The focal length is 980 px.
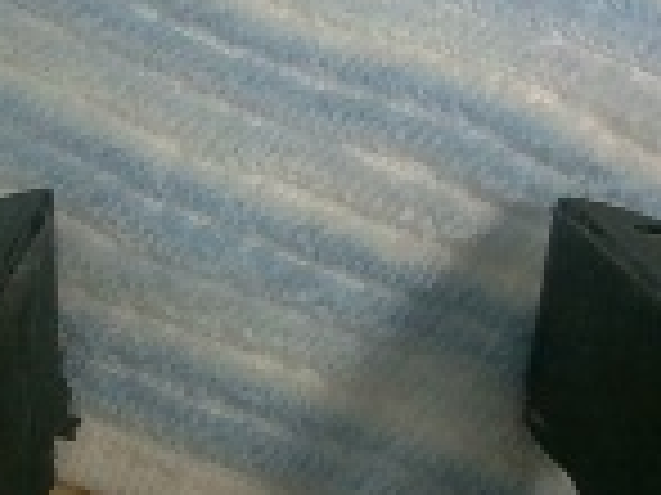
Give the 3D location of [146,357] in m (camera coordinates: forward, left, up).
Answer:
(0.127, 0.025, -0.015)

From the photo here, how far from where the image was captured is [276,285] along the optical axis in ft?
0.43

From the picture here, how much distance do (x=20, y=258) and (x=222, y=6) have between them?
0.06 metres

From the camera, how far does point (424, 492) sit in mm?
130

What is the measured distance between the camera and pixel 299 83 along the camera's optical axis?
13.2cm

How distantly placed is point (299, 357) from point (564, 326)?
0.04 meters

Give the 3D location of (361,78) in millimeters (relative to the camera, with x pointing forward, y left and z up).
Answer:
(133, -4, 23)

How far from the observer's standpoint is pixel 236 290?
0.13 m

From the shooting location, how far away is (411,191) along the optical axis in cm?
13.3

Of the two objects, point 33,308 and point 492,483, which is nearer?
point 33,308

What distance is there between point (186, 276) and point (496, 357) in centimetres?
4.1

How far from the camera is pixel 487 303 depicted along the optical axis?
0.12 meters

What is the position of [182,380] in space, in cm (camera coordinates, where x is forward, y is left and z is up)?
(12.8, 2.0, -1.8)

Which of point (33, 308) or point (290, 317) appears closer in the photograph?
point (33, 308)

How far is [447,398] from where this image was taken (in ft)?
0.41

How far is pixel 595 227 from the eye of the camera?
96mm

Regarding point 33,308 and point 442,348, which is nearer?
point 33,308

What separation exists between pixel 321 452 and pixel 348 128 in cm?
4.3

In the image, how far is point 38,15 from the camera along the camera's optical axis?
0.422ft

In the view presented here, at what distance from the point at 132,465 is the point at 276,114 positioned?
0.165ft
